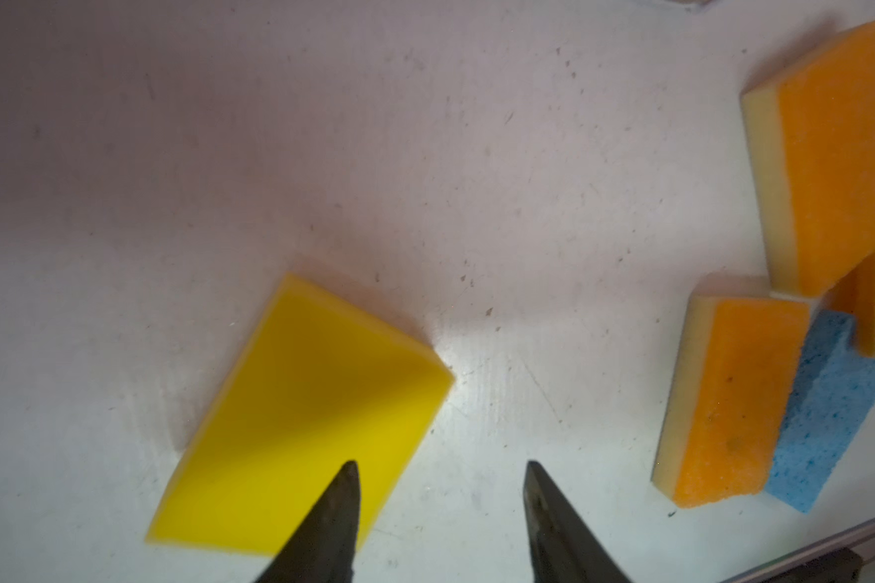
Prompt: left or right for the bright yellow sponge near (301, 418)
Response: left

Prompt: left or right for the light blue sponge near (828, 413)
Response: right

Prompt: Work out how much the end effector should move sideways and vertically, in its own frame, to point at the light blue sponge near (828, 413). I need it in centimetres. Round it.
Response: right by 26 centimetres, down by 8 centimetres

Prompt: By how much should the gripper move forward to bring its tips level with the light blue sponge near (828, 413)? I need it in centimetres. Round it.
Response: about 10 centimetres

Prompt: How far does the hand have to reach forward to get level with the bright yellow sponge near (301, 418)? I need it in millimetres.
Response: about 23 millimetres

